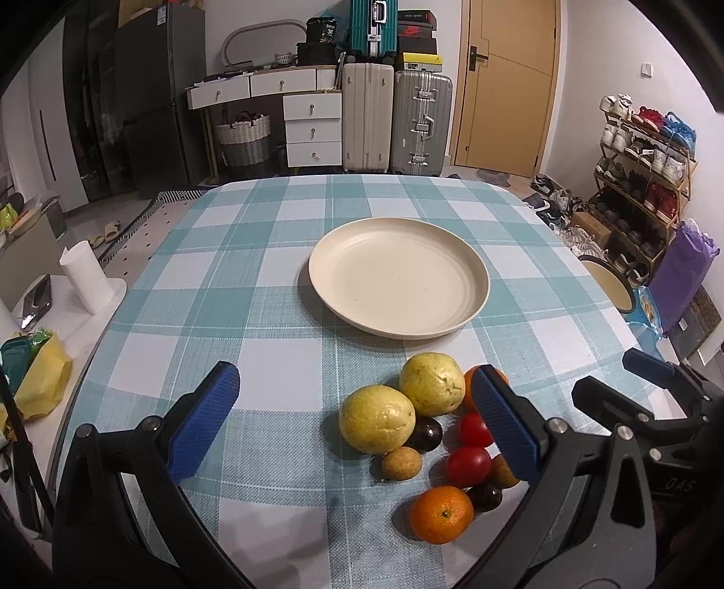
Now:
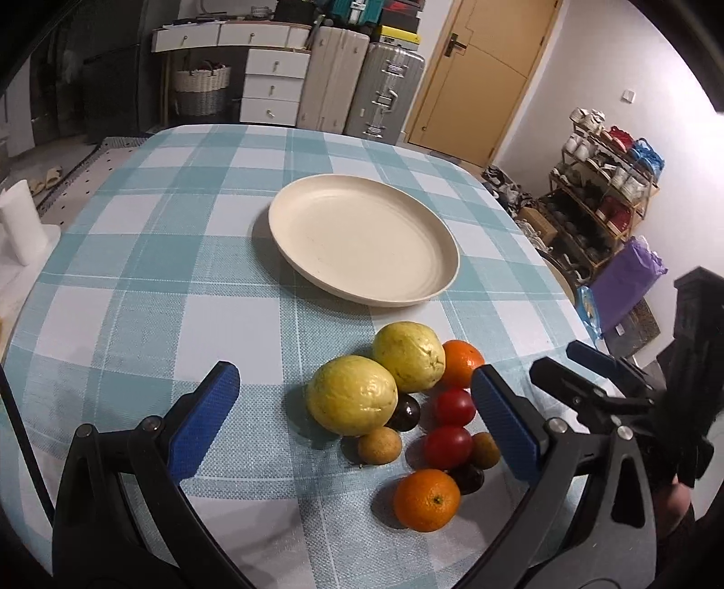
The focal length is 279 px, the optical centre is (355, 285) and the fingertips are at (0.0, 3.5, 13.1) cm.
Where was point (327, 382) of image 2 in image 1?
[350, 407]
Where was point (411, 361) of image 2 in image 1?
[428, 388]
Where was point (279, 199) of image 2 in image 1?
[318, 249]
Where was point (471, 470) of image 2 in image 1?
[488, 489]
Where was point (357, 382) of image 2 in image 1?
[374, 406]
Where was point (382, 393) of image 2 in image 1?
[396, 416]
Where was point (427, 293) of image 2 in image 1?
[458, 322]
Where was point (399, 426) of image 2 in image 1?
[422, 446]
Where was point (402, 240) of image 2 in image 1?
[435, 273]
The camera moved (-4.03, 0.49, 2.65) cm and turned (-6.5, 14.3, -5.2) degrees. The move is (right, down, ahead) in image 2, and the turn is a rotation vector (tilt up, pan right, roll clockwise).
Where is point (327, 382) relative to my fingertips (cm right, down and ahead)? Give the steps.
Match in image 1: (350, 407)
Lens distortion: small
Corrected for the turn = (350, 407) rotated by (6.5, -14.3, 5.2) degrees = (270, 371)
Parallax in x = 270 - 327 = -57 px
Pixels from centre = 270 - 355 = -85 px
Depth = (focal length * move right - pixels from centre * move ahead) / parallax = (279 * (-4.03) - (-85) * 2.65) / (-57) = (-1124.37 - (-225.25)) / (-57) = -899.12 / (-57) = 15.8 cm
Right of the camera ≈ -1.6 cm
Down from the camera ≈ 5.7 cm
Offset = (right, down, depth) - fingertips = (-1.6, 5.7, 15.8) - (0.0, 3.5, 13.1) = (-1.6, 2.2, 2.7) cm
Between the fingers? no
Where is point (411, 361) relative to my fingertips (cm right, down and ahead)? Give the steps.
Match in image 1: (428, 388)
Lens distortion: small
Corrected for the turn = (428, 388) rotated by (6.5, -14.3, 5.2) degrees = (348, 354)
Parallax in x = 348 - 411 = -63 px
Pixels from centre = 348 - 355 = -7 px
Depth = (focal length * move right - pixels from centre * move ahead) / parallax = (279 * (-4.03) - (-7) * 2.65) / (-63) = (-1124.37 - (-18.55)) / (-63) = -1105.82 / (-63) = 17.6 cm
Right of the camera ≈ 3.7 cm
Down from the camera ≈ 4.9 cm
Offset = (right, down, depth) - fingertips = (3.7, 4.9, 17.6) - (0.0, 3.5, 13.1) = (3.7, 1.4, 4.5) cm
Between the fingers? no
